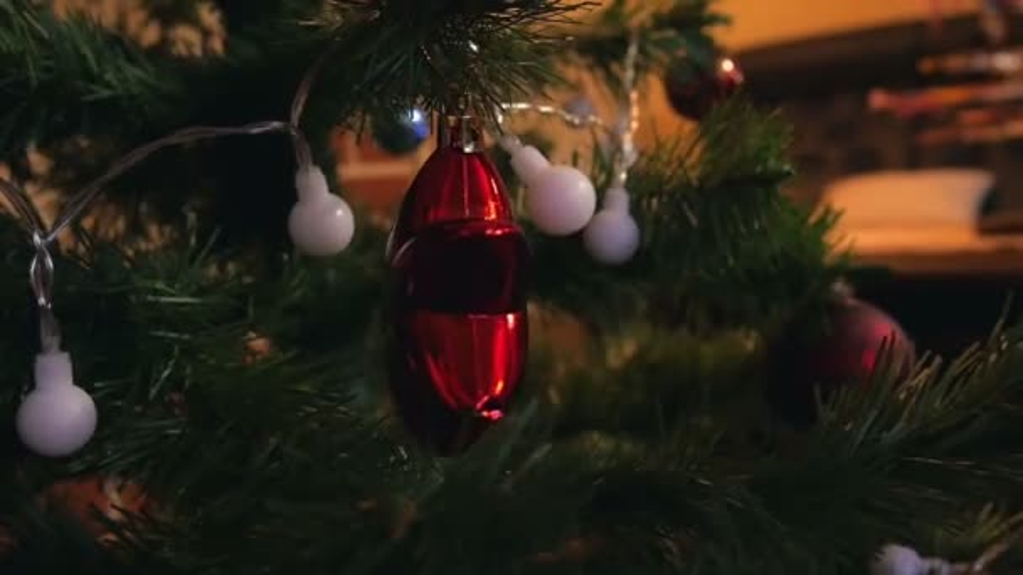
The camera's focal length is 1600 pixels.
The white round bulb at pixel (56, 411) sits 387 mm from the camera.
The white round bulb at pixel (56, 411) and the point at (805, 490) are 179 mm apart.
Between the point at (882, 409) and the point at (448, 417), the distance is 108 mm.
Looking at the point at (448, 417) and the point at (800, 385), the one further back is the point at (800, 385).
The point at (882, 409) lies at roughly 371 mm from the camera.
